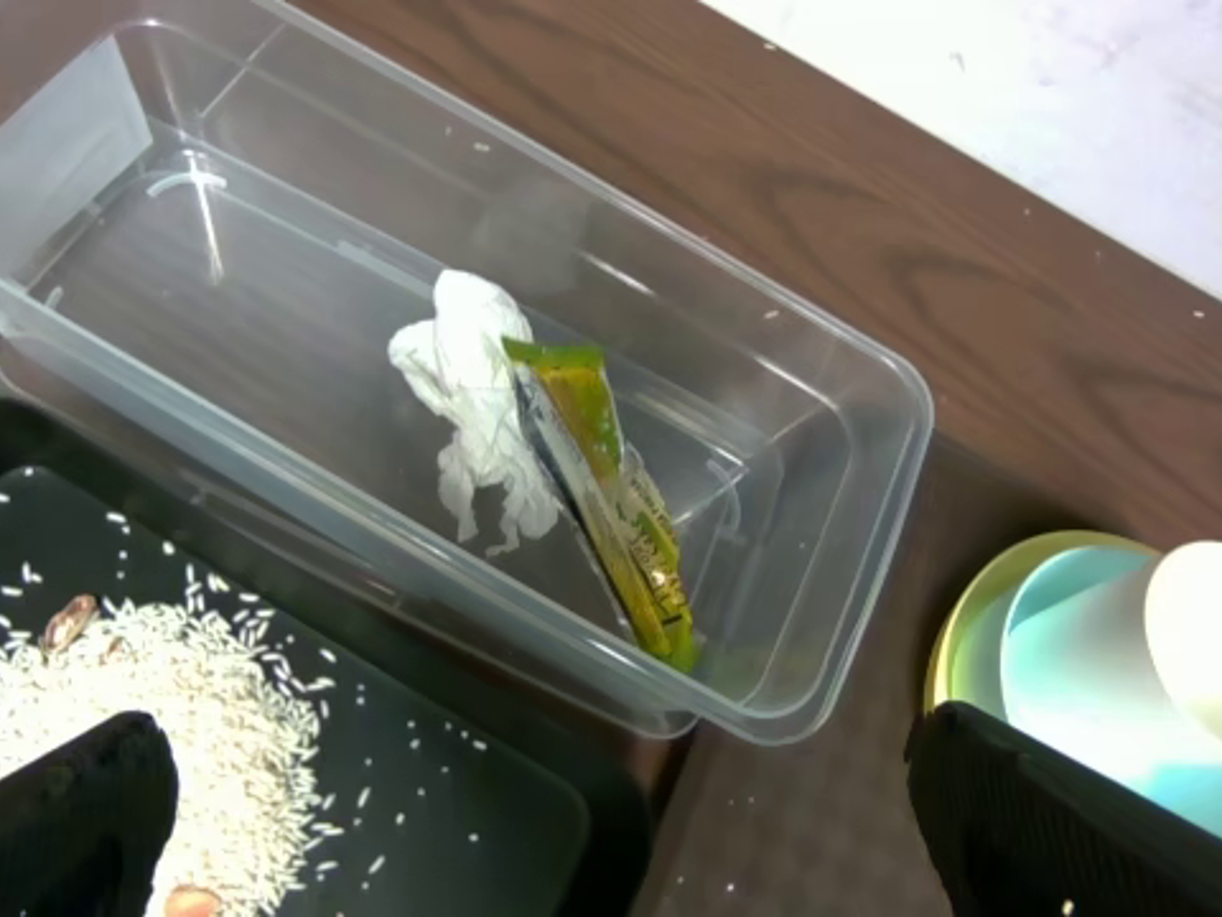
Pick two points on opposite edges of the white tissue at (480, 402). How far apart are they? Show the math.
True size ≈ 10.3 cm
Edge pixels: (438, 282), (527, 537)
Size in the image = √((527 − 438)² + (537 − 282)²) = 270 px
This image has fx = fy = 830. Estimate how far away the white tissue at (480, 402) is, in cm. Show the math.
Distance from the camera = focal length × true size / size in the image = 830 × 10.3 / 270 = 31.7 cm
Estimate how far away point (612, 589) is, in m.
0.296
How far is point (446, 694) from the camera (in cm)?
30.0
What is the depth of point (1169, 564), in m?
0.276
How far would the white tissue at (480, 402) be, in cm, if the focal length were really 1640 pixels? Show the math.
Distance from the camera = focal length × true size / size in the image = 1640 × 10.3 / 270 = 62.6 cm
